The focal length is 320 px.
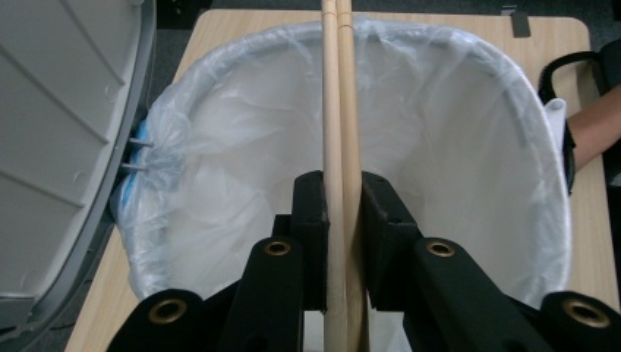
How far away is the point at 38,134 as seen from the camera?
0.367ft

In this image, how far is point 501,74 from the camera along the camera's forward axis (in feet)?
0.545

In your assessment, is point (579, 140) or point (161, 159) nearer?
point (161, 159)

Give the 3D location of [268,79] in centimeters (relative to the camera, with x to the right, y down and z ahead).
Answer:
(-2.7, -6.5, 21.6)

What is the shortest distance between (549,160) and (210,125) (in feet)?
0.612

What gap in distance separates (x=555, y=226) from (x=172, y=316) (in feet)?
0.495

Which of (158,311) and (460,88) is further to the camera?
(460,88)

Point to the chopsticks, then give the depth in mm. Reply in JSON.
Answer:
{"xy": [340, 110], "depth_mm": 108}

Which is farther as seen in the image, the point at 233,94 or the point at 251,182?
the point at 251,182

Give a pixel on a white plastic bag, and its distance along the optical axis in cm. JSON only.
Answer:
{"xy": [469, 147], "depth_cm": 21.6}

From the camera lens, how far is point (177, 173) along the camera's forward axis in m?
0.177

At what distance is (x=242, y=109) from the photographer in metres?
0.228

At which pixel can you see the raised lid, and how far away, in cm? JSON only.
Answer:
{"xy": [59, 147], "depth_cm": 12.2}

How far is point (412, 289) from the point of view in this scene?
7.4cm

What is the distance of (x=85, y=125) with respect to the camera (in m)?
0.136

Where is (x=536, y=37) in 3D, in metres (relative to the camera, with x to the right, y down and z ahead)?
(0.319, -0.193, 0.440)

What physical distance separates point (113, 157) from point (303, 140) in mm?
155

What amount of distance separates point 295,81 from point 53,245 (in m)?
0.160

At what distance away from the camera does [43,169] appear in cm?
11.6

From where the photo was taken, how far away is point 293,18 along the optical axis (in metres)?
0.515
